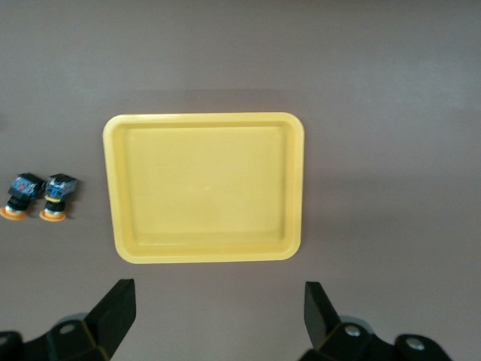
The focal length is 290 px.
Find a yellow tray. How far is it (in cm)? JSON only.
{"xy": [206, 186], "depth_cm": 52.9}
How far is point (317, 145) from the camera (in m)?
0.521
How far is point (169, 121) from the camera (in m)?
0.480
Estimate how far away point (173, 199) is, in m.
0.533
